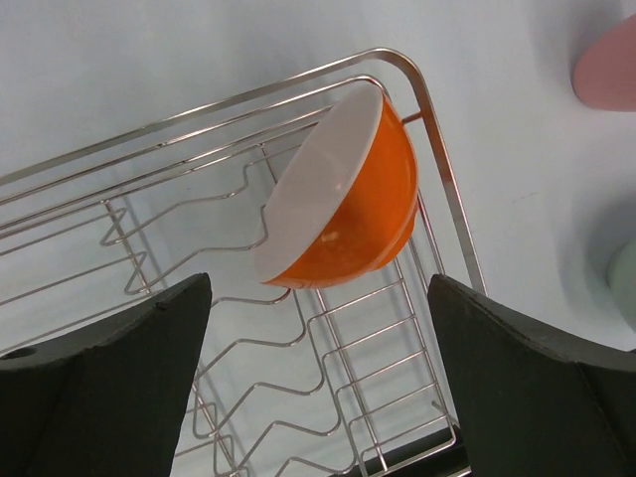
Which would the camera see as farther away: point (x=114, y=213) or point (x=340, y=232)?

It would be point (x=114, y=213).

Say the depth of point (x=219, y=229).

The camera is 0.287 m from point (x=219, y=229).

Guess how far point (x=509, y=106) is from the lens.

Around 0.307 m.

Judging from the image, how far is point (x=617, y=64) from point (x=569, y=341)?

About 0.275 m.

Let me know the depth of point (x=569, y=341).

0.084 m or so.

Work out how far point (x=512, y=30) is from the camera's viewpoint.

I'd estimate 0.298 m.

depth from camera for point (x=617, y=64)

Around 0.265 m.

